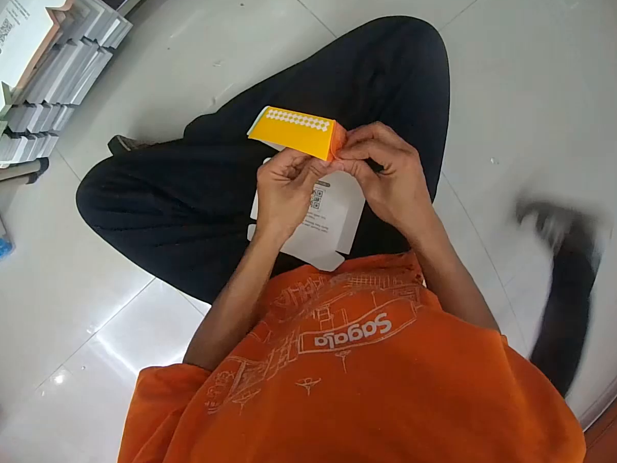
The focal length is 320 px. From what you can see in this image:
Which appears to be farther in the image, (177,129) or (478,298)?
(177,129)

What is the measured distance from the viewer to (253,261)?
358 millimetres

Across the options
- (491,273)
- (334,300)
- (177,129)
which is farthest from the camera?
(491,273)

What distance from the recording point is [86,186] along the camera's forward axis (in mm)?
379

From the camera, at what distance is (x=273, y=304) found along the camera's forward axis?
1.434ft

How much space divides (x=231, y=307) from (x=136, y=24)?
0.639 m

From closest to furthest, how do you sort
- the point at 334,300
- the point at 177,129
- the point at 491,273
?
the point at 334,300
the point at 177,129
the point at 491,273

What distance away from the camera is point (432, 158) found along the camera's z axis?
441mm

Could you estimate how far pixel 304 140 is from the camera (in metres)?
0.337

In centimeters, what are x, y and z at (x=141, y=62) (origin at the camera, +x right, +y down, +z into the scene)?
(-33.8, -34.8, 51.4)

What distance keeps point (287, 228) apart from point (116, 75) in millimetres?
523

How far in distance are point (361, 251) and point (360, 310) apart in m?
0.130

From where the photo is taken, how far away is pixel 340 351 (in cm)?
26.9

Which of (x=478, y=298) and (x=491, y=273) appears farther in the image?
(x=491, y=273)

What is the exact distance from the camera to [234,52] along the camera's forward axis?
0.520 meters

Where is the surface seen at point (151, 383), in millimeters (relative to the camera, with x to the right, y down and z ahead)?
(-180, 189, 314)

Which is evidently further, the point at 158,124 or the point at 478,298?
the point at 158,124

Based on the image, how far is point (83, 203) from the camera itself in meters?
0.378

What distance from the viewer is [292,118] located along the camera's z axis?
1.137 feet

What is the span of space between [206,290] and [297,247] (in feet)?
0.554

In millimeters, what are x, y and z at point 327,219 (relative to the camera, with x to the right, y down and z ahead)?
(26, -17, 447)

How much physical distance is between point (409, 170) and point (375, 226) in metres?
0.137

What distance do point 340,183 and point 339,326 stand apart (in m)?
0.209
